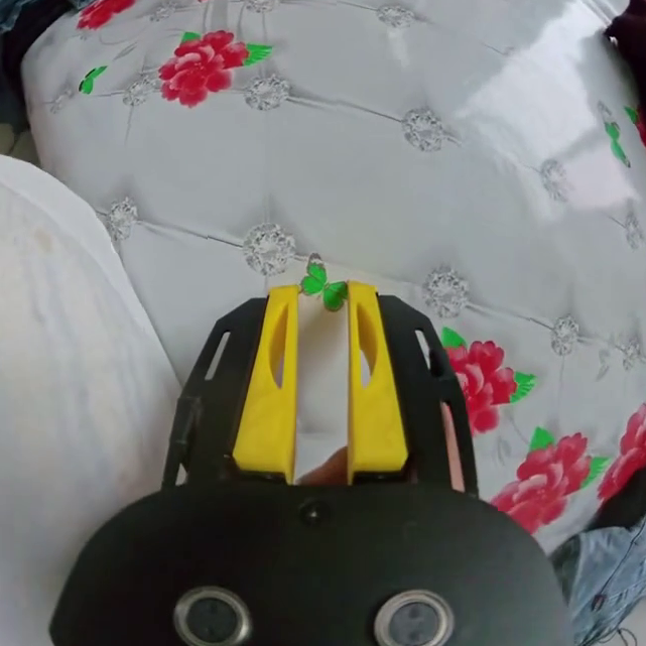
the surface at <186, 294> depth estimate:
15.9 centimeters
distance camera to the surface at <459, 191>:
14.7 centimeters
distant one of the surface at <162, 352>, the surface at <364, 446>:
The surface at <162, 352>
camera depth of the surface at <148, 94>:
13.7 centimeters
